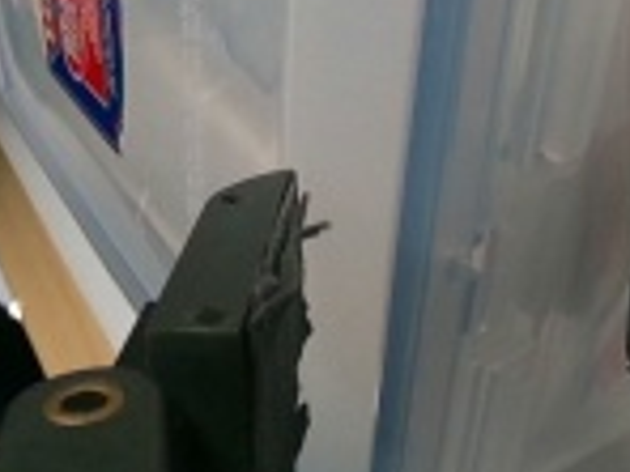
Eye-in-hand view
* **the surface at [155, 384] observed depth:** 0.071 m
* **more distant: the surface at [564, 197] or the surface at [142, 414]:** The surface at [564, 197]
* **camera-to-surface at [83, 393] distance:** 0.070 m
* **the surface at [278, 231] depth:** 0.089 m
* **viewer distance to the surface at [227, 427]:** 0.073 m
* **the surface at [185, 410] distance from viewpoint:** 0.072 m
